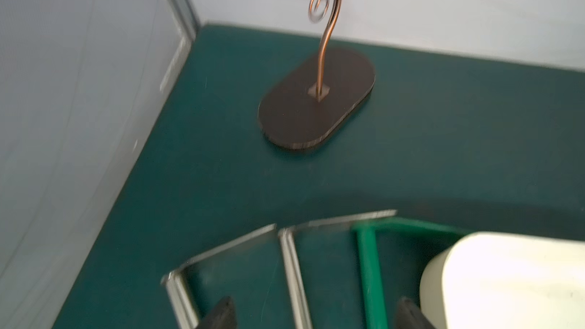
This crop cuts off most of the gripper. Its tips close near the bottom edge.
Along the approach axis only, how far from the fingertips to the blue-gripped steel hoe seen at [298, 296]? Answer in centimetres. 11.6cm
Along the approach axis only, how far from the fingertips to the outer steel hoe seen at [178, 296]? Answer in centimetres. 11.3cm
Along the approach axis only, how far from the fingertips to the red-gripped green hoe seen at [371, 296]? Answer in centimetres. 11.5cm
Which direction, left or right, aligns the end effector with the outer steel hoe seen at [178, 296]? left
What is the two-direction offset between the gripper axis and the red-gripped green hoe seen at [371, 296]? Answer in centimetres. 6.1cm right, then 13.6cm down
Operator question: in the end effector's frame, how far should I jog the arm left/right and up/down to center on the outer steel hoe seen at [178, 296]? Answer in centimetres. 14.3cm left, then 13.4cm down
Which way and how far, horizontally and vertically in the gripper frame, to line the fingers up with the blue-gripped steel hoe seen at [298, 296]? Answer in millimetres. 17mm left, then 137mm down
